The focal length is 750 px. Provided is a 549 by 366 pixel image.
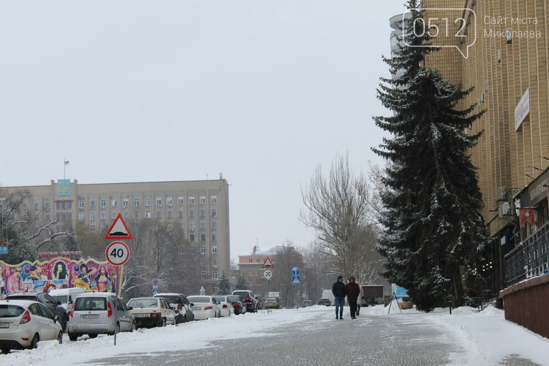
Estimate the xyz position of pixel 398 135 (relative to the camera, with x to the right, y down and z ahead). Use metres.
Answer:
(5.67, -2.16, 34.00)

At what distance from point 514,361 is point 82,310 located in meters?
15.6

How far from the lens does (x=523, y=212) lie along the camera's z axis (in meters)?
27.7

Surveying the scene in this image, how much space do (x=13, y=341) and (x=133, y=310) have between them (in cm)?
1104

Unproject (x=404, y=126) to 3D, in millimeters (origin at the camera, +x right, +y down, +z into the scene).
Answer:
(5685, -2461, 32656)

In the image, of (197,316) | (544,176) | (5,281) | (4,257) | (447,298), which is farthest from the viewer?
(4,257)

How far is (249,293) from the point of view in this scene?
55.1 meters

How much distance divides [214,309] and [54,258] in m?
24.1

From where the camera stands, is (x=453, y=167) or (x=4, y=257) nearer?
(x=453, y=167)

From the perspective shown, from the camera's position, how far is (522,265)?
736 inches

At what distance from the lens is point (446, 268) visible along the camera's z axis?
3148 cm

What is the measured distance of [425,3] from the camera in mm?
55562

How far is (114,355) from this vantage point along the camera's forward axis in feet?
50.8

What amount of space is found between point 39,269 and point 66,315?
32258 mm

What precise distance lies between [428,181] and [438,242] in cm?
275

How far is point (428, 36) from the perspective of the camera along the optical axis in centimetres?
3400

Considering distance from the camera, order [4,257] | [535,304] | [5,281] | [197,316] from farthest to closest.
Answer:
[4,257] > [5,281] > [197,316] > [535,304]

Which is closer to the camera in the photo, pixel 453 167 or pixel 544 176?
pixel 544 176

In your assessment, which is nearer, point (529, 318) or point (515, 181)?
point (529, 318)

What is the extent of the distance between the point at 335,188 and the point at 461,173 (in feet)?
93.5

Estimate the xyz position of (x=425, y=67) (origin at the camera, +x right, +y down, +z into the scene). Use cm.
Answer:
(671, -511, 3319)

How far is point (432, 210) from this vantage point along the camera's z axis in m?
30.9

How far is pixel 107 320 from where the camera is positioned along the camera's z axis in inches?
922
